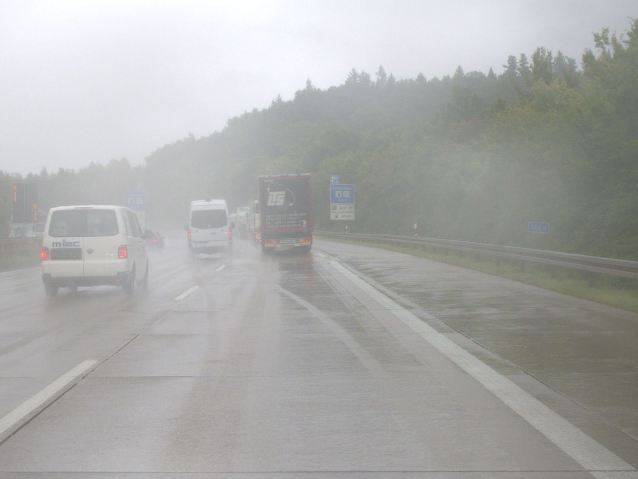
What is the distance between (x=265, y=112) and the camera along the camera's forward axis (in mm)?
66753

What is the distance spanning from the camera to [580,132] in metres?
50.0

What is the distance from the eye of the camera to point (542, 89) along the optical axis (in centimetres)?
6370

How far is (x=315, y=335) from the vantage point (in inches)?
2634

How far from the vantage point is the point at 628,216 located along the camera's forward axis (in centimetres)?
4182

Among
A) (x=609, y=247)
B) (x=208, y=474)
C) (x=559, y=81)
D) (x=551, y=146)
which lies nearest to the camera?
(x=208, y=474)

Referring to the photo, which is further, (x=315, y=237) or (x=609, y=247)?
(x=315, y=237)

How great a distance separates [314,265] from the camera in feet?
220

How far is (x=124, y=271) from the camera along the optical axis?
89.3 ft

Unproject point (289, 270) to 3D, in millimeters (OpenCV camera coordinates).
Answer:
(-1469, 1537, 67095)

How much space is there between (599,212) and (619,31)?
259 inches

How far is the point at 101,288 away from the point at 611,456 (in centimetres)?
1926

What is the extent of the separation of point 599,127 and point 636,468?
39798 millimetres

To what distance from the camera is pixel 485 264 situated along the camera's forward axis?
41.2m

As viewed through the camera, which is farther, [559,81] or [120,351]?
[559,81]

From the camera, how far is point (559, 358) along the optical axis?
36.0 metres

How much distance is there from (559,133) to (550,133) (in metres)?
0.43

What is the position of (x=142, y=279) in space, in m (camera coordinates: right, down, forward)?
(-3.61, 0.81, 27.99)

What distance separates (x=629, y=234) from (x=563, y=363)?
7.46 meters

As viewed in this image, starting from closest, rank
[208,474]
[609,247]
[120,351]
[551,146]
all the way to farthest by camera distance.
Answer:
[208,474]
[120,351]
[609,247]
[551,146]

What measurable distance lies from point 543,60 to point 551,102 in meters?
4.97

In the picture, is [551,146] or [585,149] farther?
[551,146]

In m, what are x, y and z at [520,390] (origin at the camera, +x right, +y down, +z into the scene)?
(1.85, 1.38, 12.62)
